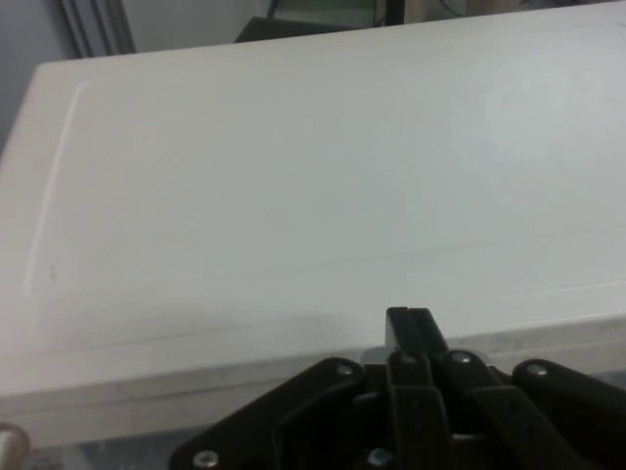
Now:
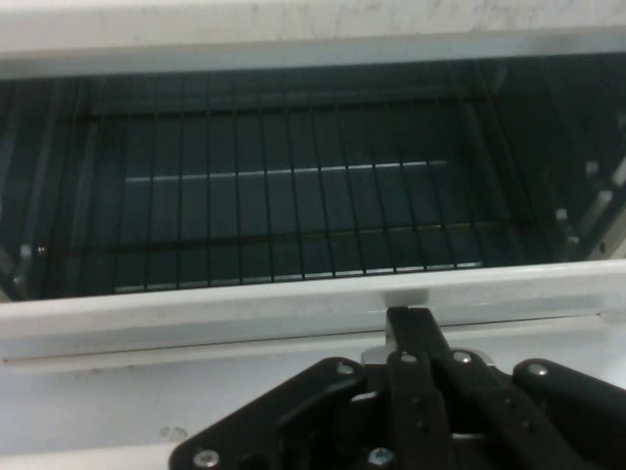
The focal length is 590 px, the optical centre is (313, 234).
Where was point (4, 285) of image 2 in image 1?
out of view
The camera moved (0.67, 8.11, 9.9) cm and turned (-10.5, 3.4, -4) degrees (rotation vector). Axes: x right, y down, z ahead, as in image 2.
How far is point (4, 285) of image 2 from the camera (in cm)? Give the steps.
Match in image 1: out of view, so can't triangulate
Depth ≈ 33.5 cm
